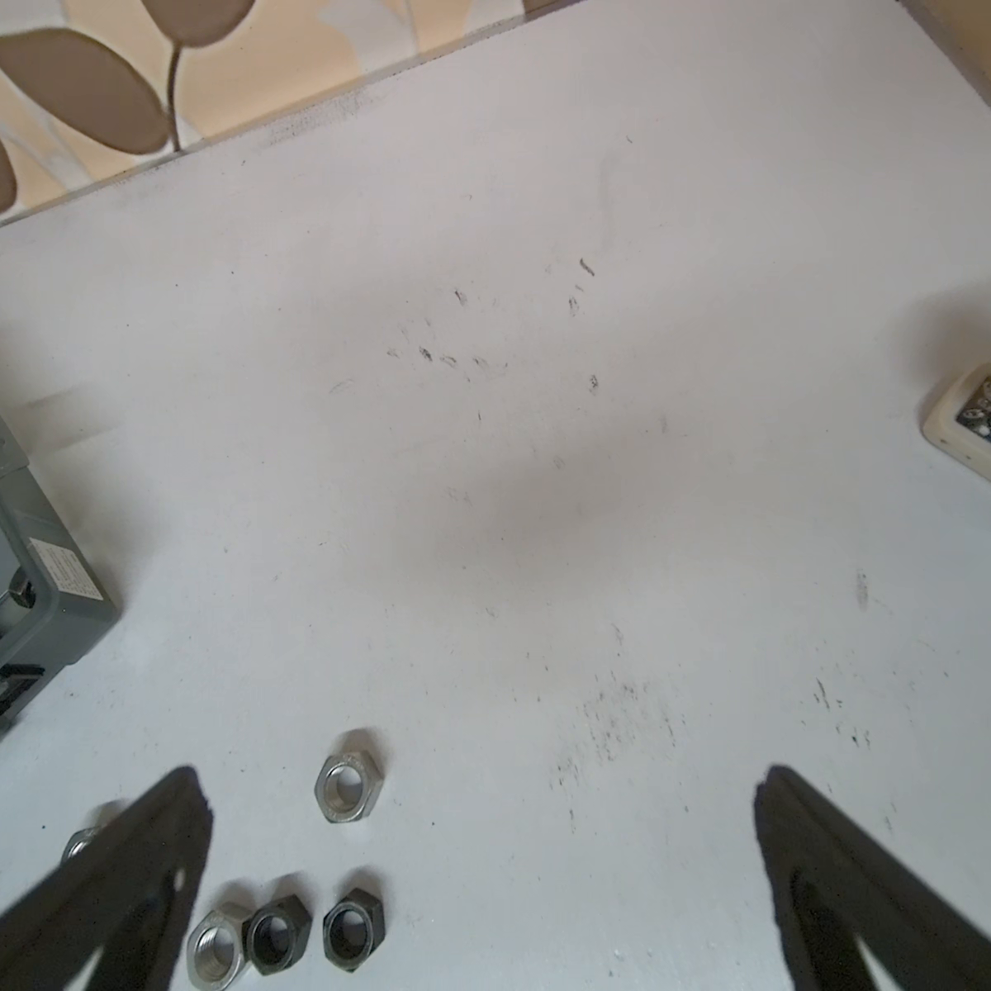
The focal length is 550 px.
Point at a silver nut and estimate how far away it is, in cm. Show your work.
Position in the image: (349, 782)
Edge pixels: (315, 793), (382, 780)
Apparent span = sqrt((382 - 315)^2 + (793 - 780)^2) = 68 px
Real span ≈ 2.9 cm
Distance = focal length * real span / apparent span = 550 * 2.9 / 68 = 23.5 cm
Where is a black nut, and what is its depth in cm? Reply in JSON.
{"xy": [277, 926], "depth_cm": 22.4}
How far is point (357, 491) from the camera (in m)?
0.284
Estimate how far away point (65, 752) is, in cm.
26.6
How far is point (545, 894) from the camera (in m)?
0.213
